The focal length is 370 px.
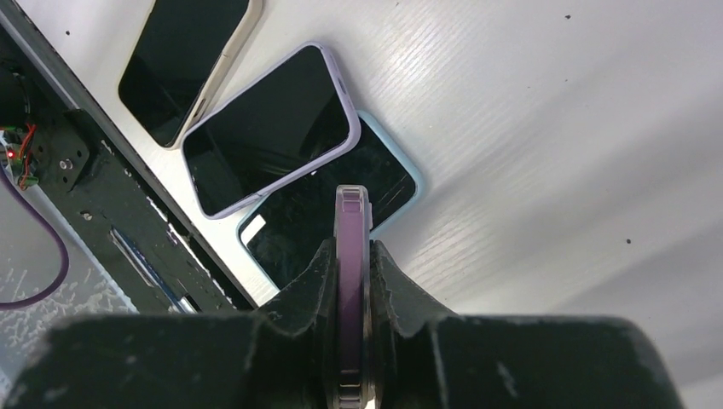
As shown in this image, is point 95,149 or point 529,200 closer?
point 529,200

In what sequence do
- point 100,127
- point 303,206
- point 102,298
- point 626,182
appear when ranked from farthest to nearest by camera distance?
1. point 102,298
2. point 100,127
3. point 303,206
4. point 626,182

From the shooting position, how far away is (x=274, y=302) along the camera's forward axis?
0.086 meters

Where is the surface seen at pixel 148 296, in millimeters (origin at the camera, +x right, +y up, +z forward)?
(-214, -92, 372)

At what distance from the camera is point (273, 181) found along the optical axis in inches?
10.28

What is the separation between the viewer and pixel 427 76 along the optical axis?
0.226m

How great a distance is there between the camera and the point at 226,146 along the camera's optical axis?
276 mm

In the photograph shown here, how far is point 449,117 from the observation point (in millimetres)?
227

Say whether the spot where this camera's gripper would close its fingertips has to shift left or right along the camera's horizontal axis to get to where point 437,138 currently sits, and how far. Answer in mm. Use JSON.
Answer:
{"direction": "right", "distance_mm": 51}

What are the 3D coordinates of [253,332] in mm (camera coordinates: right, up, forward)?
(-11, -13, 37)

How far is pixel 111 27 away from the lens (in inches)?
11.98

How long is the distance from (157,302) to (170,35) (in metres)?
0.254

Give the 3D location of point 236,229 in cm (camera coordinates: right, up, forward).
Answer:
(-10.1, -2.0, 30.2)

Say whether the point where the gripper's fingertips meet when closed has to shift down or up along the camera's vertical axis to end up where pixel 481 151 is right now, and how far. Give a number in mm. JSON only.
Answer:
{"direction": "up", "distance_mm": 50}

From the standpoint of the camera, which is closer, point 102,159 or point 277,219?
point 277,219

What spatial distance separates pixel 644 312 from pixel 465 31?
0.644ft

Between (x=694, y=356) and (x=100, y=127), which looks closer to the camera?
(x=694, y=356)

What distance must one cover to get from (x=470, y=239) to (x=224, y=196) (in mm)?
183

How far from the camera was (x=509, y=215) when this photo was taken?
22.9 cm

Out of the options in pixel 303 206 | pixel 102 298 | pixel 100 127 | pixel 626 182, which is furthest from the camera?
pixel 102 298

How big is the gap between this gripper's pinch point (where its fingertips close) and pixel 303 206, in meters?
0.128

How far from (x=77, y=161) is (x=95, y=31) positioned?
0.122 m

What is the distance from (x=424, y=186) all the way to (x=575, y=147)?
0.090 m

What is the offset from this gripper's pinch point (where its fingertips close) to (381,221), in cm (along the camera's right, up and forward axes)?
(1.6, 0.6, 10.1)

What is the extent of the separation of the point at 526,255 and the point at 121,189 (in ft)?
1.164

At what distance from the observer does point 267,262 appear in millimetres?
295

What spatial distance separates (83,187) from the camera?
36.4 cm
